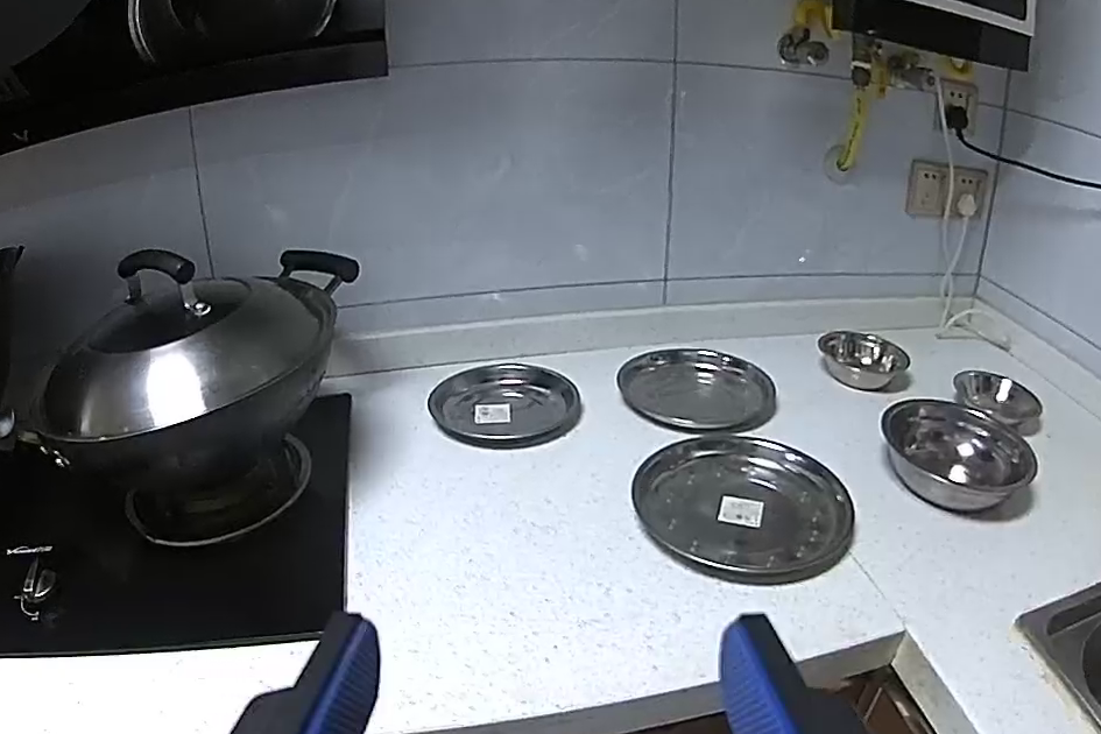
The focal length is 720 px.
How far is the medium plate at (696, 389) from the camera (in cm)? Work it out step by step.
Physical size ≈ 20.5 cm
Opposite edges: (619, 390), (776, 390)
Size in pixels = 776 - 619 = 157 px
Distance from the camera = focal length * physical size / size in pixels = 720 * 20.5 / 157 = 94.0 cm
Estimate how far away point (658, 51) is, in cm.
84.2
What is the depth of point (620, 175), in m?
0.921
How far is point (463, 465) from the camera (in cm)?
78.0
